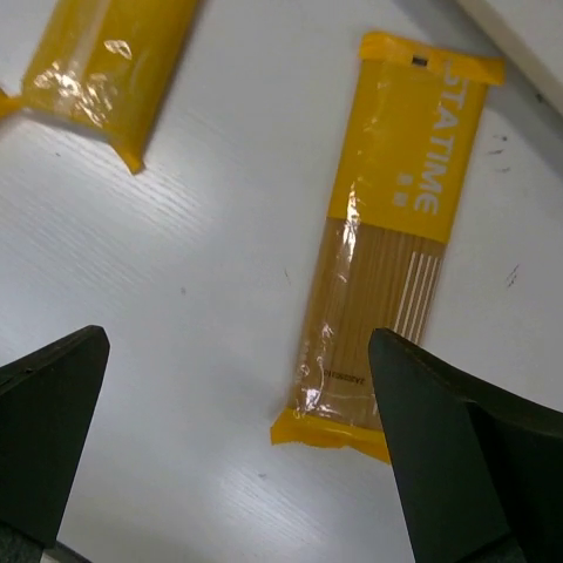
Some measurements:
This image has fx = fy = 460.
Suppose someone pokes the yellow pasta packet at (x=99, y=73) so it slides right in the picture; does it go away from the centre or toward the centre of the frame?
Toward the centre.
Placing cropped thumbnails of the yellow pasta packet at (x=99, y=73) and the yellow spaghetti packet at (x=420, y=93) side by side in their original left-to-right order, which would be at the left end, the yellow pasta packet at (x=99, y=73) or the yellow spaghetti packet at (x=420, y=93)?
The yellow pasta packet.
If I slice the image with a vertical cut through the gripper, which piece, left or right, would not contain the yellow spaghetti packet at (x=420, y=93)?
Left.
